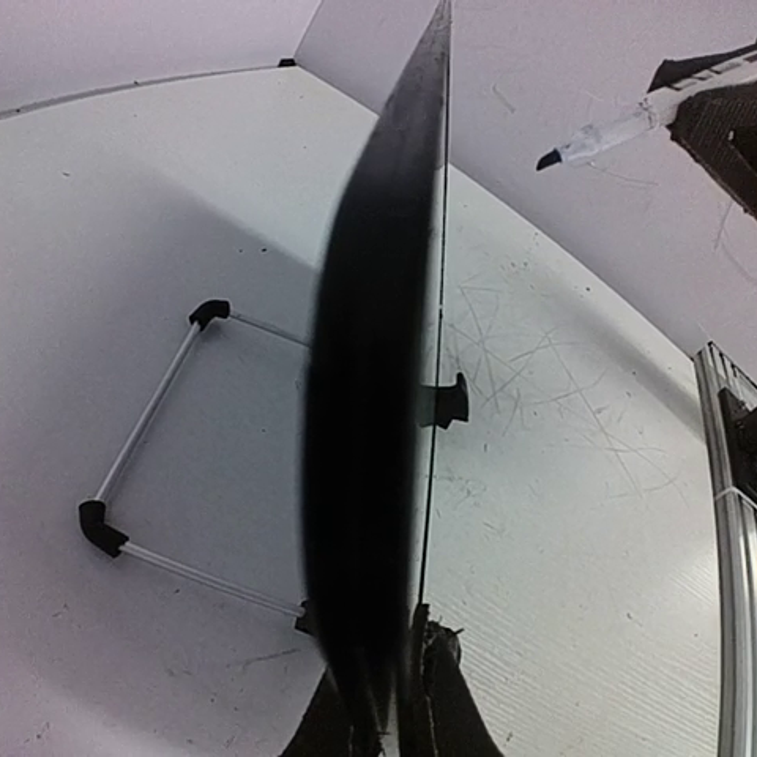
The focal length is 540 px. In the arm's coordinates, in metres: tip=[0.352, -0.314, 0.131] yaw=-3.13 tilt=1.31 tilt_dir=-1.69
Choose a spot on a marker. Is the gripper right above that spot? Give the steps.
Marker: at (641, 122)
Spot straight below the gripper: (244, 722)
Error right in the picture ≈ 0.028 m
Error up in the picture ≈ 0.103 m
Picture right, in the arm's axes = (cos(yaw), sin(yaw)) = (cos(-3.13), sin(-3.13)) = (-1.000, -0.012)
Picture up, in the arm's axes = (-sin(yaw), cos(yaw)) = (0.012, -1.000)
Move = error right * picture right + error up * picture up = 0.028 * (-1.000, -0.012) + 0.103 * (0.012, -1.000) = (-0.027, -0.103) m
Target = tip + move = (0.352, -0.314) + (-0.027, -0.103) = (0.325, -0.417) m
Distance to move = sqrt((-0.027)^2 + (-0.103)^2) = 0.106 m
Lined up (within 0.02 m)? 0.106 >= 0.02, so no
